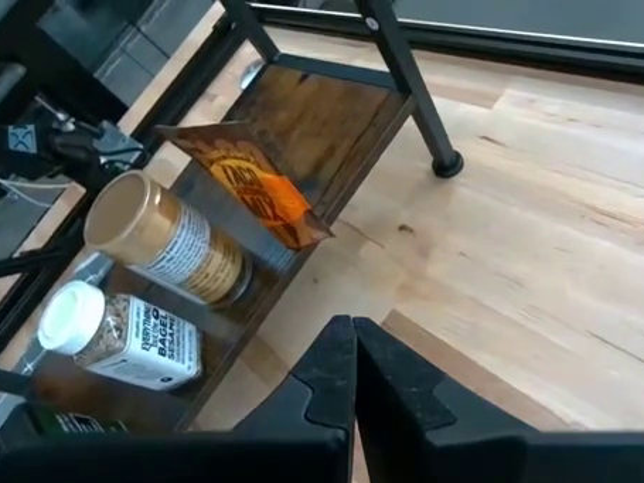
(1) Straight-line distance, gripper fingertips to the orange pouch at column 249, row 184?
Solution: ~20.5 centimetres
